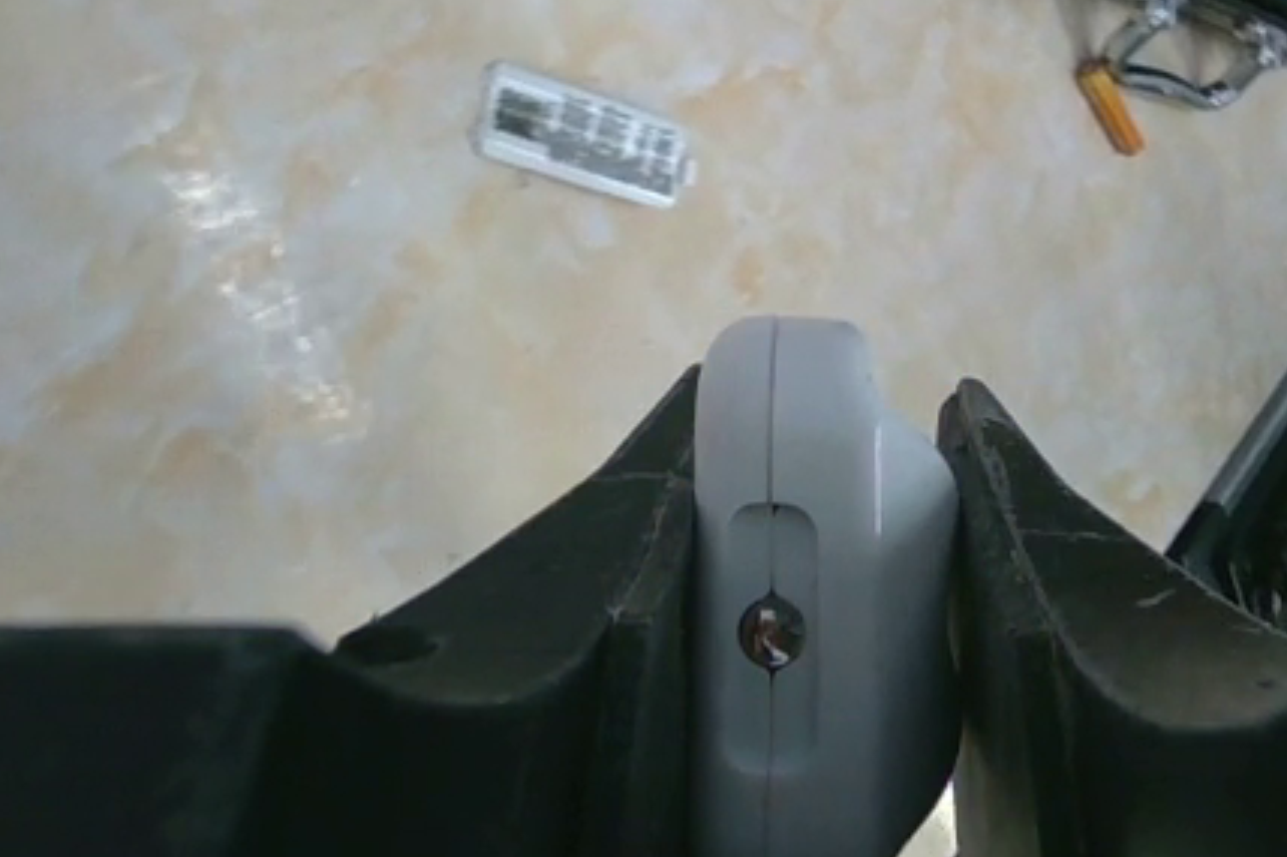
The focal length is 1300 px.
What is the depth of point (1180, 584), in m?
0.087
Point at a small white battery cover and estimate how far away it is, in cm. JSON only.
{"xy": [584, 136], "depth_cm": 32.5}
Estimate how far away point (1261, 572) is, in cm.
57.2
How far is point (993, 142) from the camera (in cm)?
46.3
